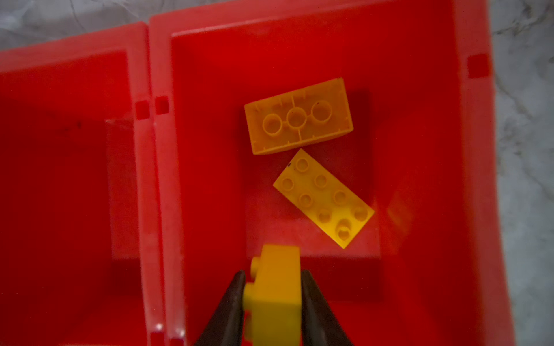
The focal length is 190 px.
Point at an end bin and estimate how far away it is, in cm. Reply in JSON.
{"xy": [473, 150], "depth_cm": 6.4}
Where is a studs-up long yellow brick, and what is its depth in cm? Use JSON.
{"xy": [324, 197], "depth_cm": 12.9}
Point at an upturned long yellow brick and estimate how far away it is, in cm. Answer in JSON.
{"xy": [298, 117], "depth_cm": 12.2}
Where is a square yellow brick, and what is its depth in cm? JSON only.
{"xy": [278, 302], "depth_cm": 7.5}
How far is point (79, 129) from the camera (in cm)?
14.6
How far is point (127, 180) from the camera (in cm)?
16.4
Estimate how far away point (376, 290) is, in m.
0.136
